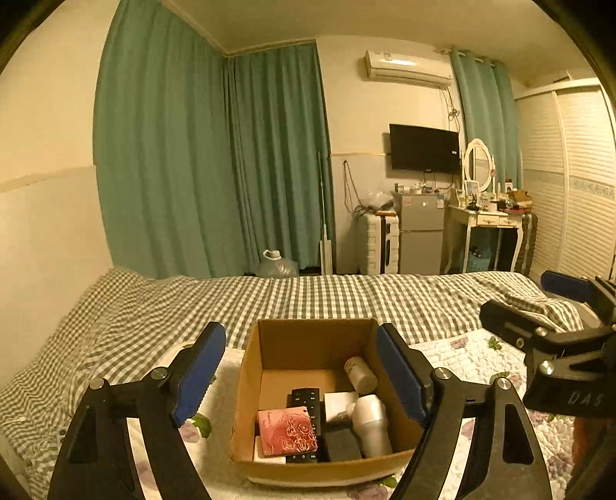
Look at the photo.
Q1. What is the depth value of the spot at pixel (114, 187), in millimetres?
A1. 799 millimetres

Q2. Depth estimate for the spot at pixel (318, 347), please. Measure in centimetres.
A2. 35.9 centimetres

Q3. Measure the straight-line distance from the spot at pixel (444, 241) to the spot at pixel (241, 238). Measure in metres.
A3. 2.030 metres

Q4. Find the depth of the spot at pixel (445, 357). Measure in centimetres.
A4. 35.8 centimetres

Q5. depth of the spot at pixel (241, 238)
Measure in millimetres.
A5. 2318 millimetres

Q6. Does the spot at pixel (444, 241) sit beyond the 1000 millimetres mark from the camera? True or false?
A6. true

